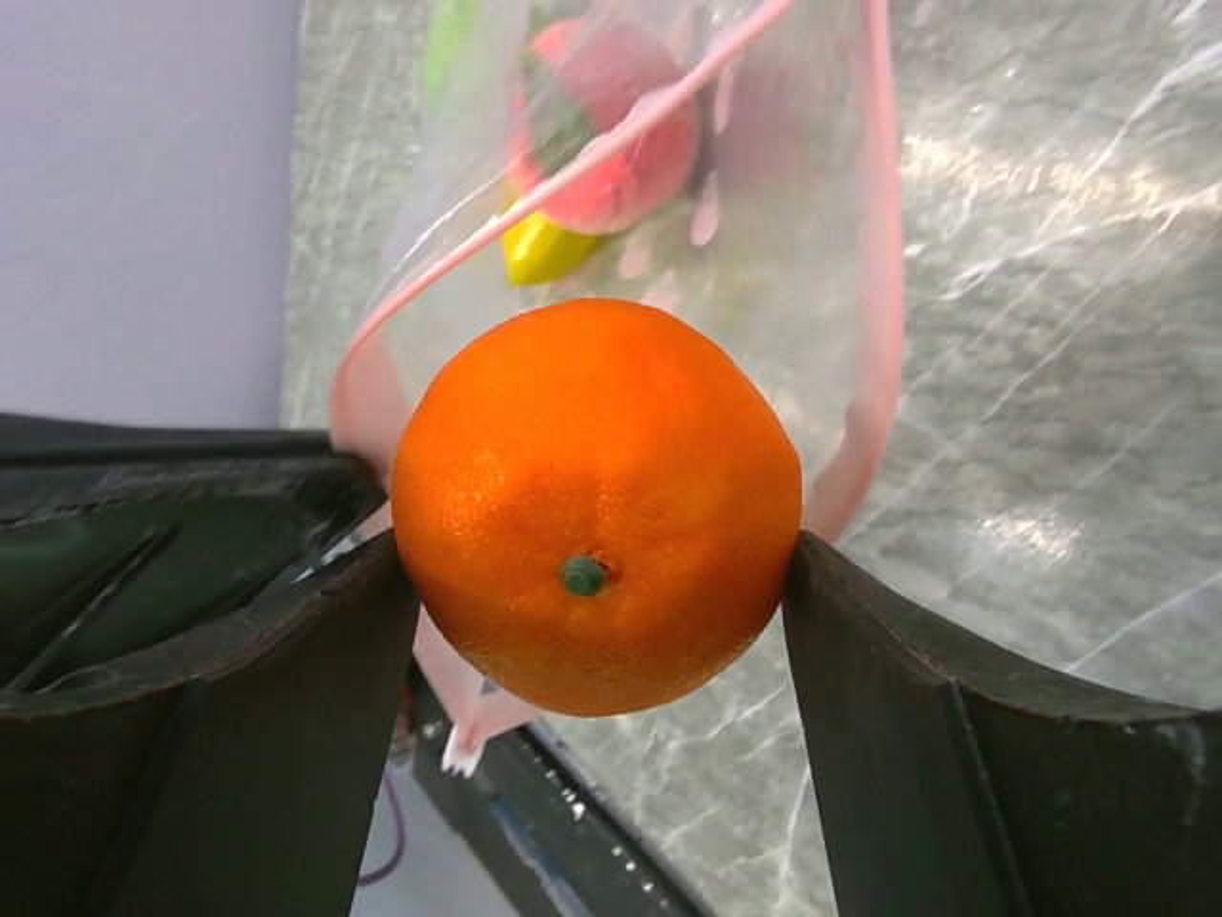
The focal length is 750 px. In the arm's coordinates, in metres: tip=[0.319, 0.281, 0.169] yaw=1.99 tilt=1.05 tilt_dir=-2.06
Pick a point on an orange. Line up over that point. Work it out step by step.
Orange: pixel (596, 491)
Spot straight below the gripper: (949, 472)
Offset right in the picture ≈ 0.027 m (measured in the arm's xy plane; from this camera angle, the point appears left of the landing spot)
Offset up in the picture ≈ 0.017 m (measured in the arm's xy plane; from this camera angle, the point appears below the landing spot)
Picture right, in the arm's axes = (cos(yaw), sin(yaw)) = (cos(1.99), sin(1.99)) = (-0.407, 0.913)
Picture up, in the arm's axes = (-sin(yaw), cos(yaw)) = (-0.913, -0.407)
Move = offset right · picture right + offset up · picture up = 0.027 · (-0.407, 0.913) + 0.017 · (-0.913, -0.407) = (-0.027, 0.018) m
Target = tip + move = (0.319, 0.281) + (-0.027, 0.018) = (0.292, 0.299) m
Length of the move = √((-0.027)² + 0.018²) = 0.032 m
Lined up already (within 0.02 m)? 0.032 ≥ 0.02, so no
